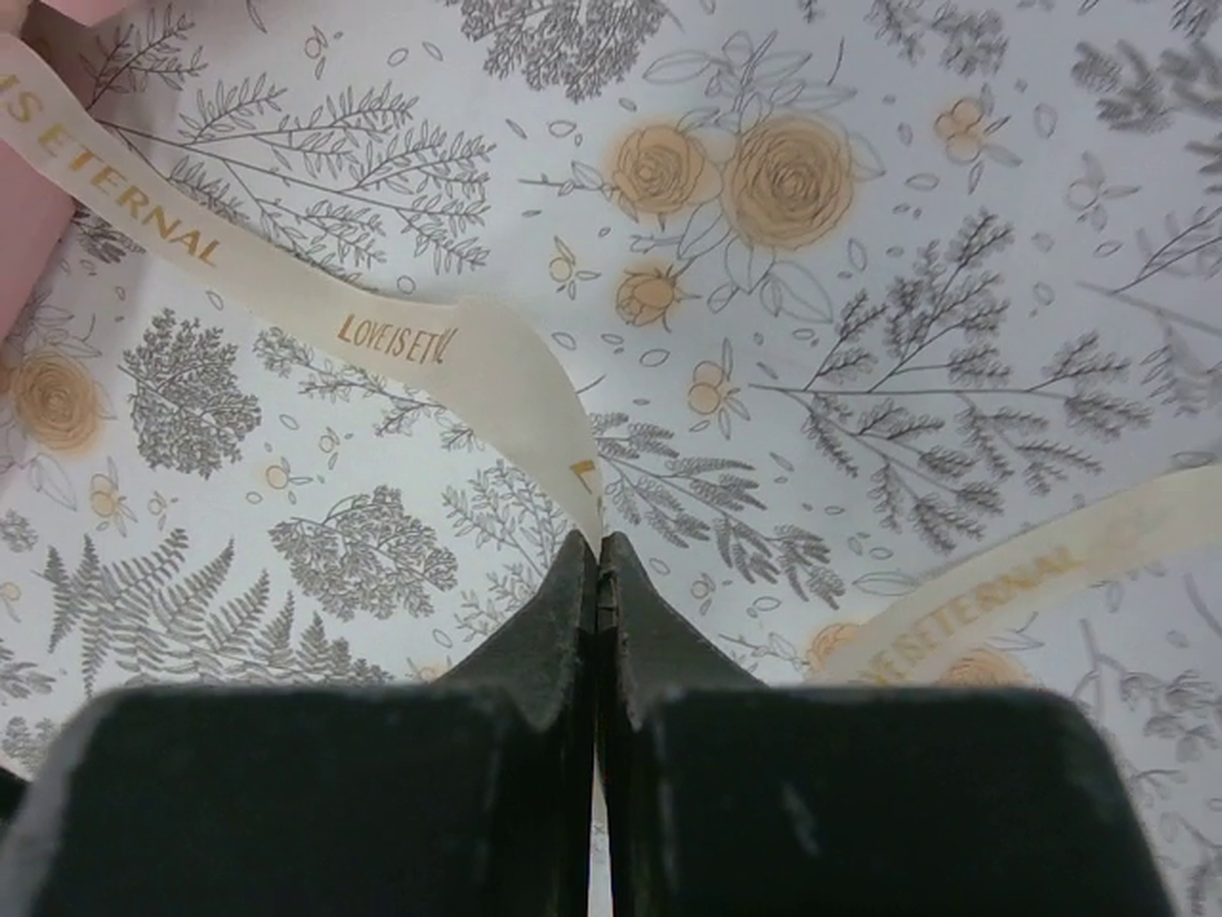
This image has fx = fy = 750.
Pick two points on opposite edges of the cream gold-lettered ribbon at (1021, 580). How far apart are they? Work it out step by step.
Actual size ≈ 2.5 cm
Endpoints: (1004, 544), (1036, 610)
Size in the image = √((1036 - 1004)² + (610 - 544)²) = 73 px
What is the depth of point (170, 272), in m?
0.273
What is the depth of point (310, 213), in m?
0.259
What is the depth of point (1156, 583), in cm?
23.7
